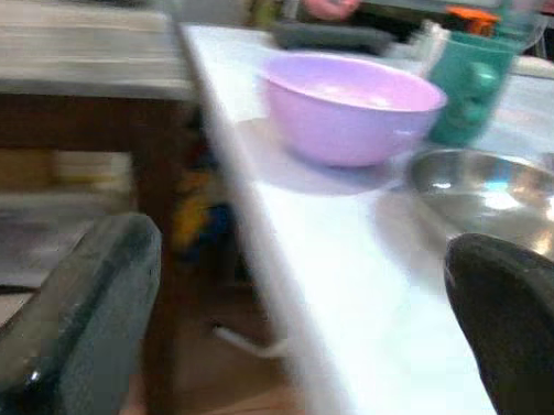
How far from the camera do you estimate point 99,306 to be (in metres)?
0.066

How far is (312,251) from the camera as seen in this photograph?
26.4cm

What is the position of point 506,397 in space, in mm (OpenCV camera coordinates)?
(41, 34, 79)

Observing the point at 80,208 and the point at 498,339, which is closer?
the point at 498,339

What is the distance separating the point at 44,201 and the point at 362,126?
879 mm

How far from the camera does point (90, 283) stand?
6.8cm

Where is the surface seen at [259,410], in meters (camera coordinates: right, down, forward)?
(-0.036, 0.421, 0.923)

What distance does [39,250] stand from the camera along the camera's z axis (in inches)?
34.53

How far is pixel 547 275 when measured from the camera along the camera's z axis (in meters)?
0.074

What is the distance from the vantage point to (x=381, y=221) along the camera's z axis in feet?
0.987

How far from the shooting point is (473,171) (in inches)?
13.66

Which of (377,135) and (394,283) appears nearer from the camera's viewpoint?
(394,283)

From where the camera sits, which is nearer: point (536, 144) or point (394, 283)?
point (394, 283)

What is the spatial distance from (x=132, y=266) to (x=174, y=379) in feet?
2.636

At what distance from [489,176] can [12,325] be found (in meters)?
0.352

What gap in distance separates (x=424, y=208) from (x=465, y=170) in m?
0.091

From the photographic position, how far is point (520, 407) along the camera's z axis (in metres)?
0.075
